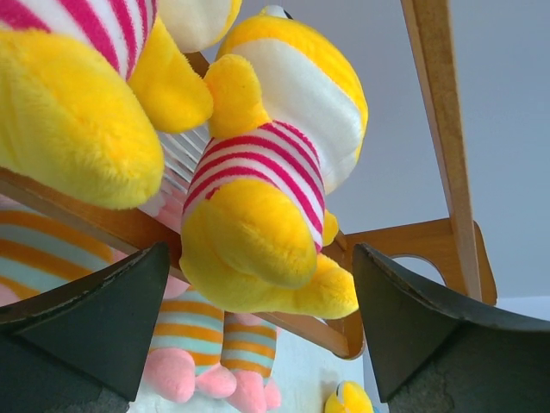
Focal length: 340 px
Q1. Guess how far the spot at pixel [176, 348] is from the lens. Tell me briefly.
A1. Estimated at 0.245 m.

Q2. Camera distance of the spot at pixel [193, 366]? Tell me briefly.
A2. Maybe 0.256 m.

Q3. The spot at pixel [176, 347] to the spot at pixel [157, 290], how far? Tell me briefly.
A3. Best guess: 0.136 m.

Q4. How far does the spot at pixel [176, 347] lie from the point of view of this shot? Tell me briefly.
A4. Approximately 0.246 m.

